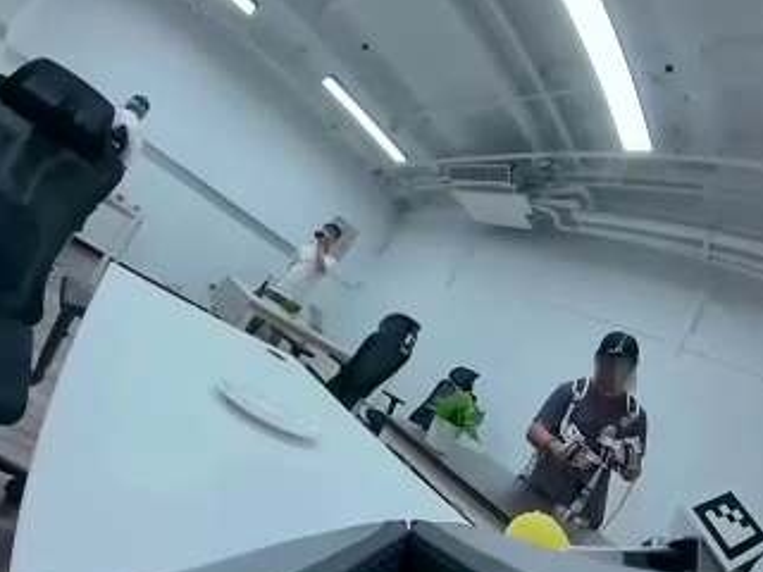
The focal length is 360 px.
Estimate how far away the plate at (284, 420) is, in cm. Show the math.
Real span: about 16.2 cm
Edge pixels: (217, 383), (315, 438)
Span in pixels = sqrt((315 - 217)^2 + (438 - 383)^2) = 112 px
Depth = focal length * real span / span in pixels = 360 * 16.2 / 112 = 52.1 cm
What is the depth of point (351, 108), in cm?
319.7
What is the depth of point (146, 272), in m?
3.667
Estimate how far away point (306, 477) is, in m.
0.411
